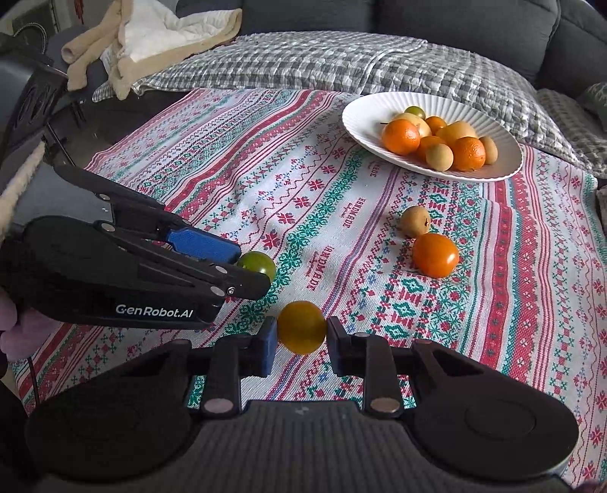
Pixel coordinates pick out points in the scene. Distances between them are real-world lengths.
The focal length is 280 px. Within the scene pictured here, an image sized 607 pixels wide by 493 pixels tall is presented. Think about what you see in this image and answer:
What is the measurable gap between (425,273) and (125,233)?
0.185m

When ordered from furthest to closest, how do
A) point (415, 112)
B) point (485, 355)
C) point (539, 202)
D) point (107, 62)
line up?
point (107, 62) > point (415, 112) > point (539, 202) > point (485, 355)

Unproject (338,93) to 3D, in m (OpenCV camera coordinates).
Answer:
(0.059, -0.260, 0.393)

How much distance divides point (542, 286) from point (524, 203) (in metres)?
0.110

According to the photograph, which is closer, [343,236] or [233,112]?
[343,236]

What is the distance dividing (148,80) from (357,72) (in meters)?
0.672

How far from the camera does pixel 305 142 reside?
30.7 centimetres

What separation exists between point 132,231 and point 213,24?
48.85 inches

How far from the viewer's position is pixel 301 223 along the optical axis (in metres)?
0.235

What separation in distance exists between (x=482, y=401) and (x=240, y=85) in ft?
1.989

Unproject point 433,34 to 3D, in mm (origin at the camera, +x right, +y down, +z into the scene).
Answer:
(396, -665, 571)

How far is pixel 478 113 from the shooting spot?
0.929 ft

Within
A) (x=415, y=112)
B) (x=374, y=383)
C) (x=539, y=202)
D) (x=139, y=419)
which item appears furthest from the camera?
(x=415, y=112)

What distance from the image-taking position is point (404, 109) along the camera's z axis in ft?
1.047

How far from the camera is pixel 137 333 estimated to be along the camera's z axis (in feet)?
0.569

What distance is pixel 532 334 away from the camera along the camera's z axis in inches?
5.66

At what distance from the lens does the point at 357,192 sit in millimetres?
257

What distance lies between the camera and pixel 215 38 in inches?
33.59

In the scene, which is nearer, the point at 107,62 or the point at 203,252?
the point at 203,252

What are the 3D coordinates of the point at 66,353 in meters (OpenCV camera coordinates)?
(-0.192, 0.079, 0.161)

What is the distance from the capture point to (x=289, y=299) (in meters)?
0.194

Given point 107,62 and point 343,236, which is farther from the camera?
point 107,62

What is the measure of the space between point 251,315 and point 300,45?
22.73 inches
